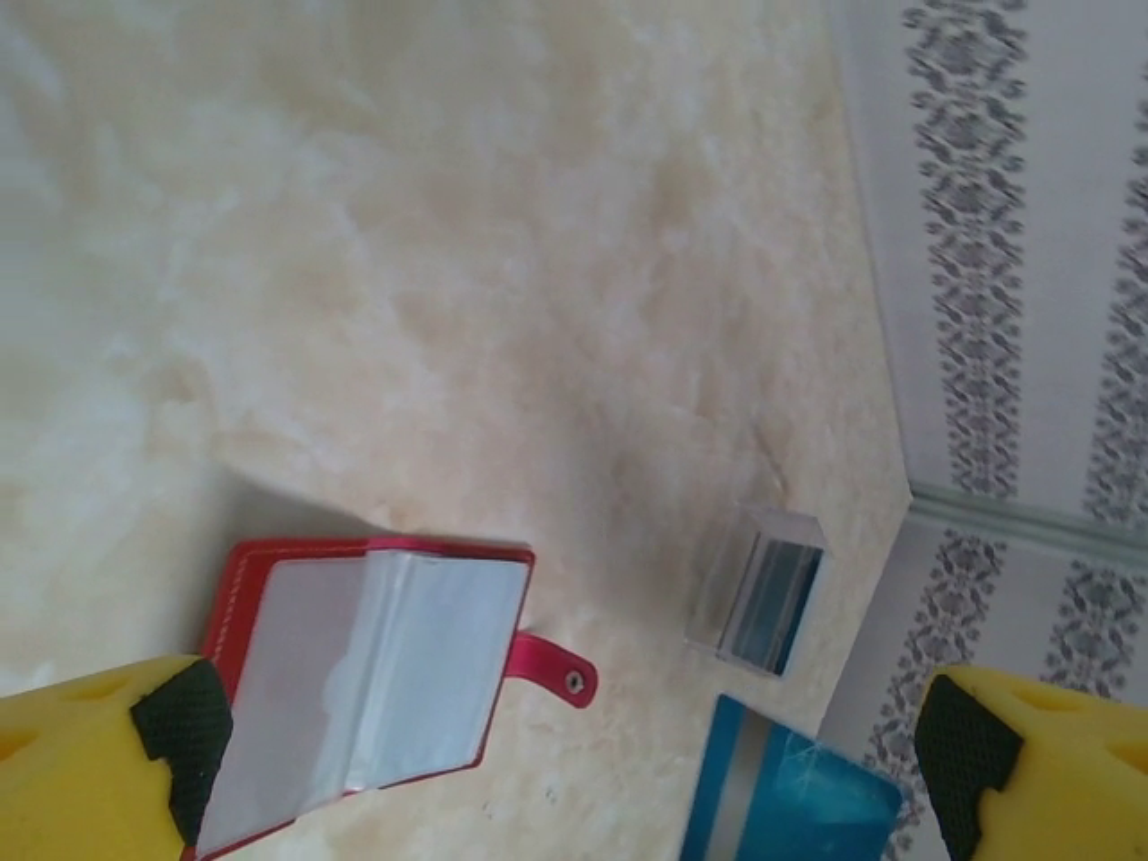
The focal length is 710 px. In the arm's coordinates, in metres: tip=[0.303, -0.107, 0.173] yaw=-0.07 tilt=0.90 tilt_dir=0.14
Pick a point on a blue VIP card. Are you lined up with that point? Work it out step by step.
Blue VIP card: at (779, 797)
Where the gripper would land if it went straight down: (109, 453)
Offset right in the picture: about 0.104 m
Offset up in the picture: about -0.097 m
Picture right, in the arm's axes = (cos(yaw), sin(yaw)) = (cos(-0.07), sin(-0.07)) = (0.998, -0.070)
Picture up, in the arm's axes = (-sin(yaw), cos(yaw)) = (0.070, 0.998)
Move = offset right * picture right + offset up * picture up = 0.104 * (0.998, -0.070) + (-0.097) * (0.070, 0.998) = (0.097, -0.104) m
New position = tip + move = (0.303, -0.107) + (0.097, -0.104) = (0.400, -0.211) m
Length of the move = sqrt(0.097^2 + (-0.104)^2) = 0.142 m
Lined up (within 0.02 m)? 0.142 >= 0.02, so no
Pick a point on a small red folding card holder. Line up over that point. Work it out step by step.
Small red folding card holder: at (365, 653)
Where the gripper would land if it went straight down: (109, 453)
Offset right in the picture: about 0.066 m
Offset up in the picture: about -0.090 m
Picture right, in the arm's axes = (cos(yaw), sin(yaw)) = (cos(-0.07), sin(-0.07)) = (0.998, -0.070)
Picture up, in the arm's axes = (-sin(yaw), cos(yaw)) = (0.070, 0.998)
Move = offset right * picture right + offset up * picture up = 0.066 * (0.998, -0.070) + (-0.090) * (0.070, 0.998) = (0.060, -0.094) m
New position = tip + move = (0.303, -0.107) + (0.060, -0.094) = (0.363, -0.201) m
Length of the move = sqrt(0.060^2 + (-0.094)^2) = 0.112 m
Lined up already (within 0.02 m)? 0.112 >= 0.02, so no
